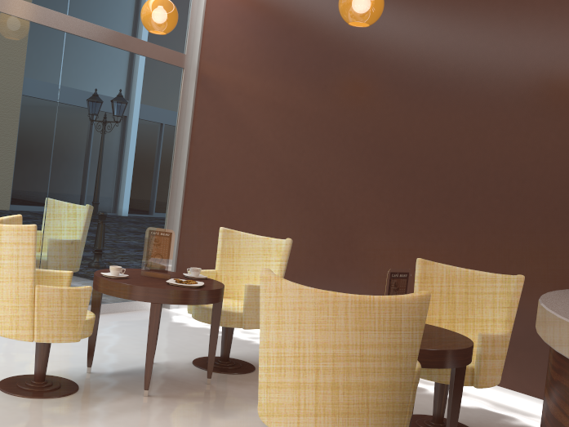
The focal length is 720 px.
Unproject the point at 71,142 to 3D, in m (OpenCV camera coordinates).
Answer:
(-1.87, -0.62, 6.30)

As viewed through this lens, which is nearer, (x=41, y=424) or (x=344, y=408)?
(x=344, y=408)

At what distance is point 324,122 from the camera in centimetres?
661

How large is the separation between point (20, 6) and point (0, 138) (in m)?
1.07

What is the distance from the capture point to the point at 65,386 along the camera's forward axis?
444cm

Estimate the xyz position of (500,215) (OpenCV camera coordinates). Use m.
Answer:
(1.63, 0.01, 5.53)

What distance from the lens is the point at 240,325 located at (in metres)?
5.20

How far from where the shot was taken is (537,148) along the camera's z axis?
5354mm

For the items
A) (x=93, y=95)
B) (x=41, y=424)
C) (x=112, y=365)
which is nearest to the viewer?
(x=41, y=424)

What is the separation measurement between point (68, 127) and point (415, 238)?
3.13 meters

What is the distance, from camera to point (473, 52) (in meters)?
5.76

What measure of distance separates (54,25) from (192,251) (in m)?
2.63

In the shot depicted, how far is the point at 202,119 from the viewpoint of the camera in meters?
7.41

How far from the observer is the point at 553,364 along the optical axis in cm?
226

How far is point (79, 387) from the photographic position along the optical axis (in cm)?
449

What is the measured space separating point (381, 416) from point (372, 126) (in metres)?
3.72

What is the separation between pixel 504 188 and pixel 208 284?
93.1 inches

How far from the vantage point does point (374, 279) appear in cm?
623

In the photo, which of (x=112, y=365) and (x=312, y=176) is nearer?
(x=112, y=365)

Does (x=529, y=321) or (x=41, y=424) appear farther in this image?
(x=529, y=321)

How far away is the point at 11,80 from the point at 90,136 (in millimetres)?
944

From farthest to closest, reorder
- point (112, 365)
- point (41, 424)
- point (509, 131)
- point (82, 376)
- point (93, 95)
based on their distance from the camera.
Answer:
point (93, 95) → point (509, 131) → point (112, 365) → point (82, 376) → point (41, 424)

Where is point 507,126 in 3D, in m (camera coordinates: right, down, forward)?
(1.68, -0.66, 5.53)
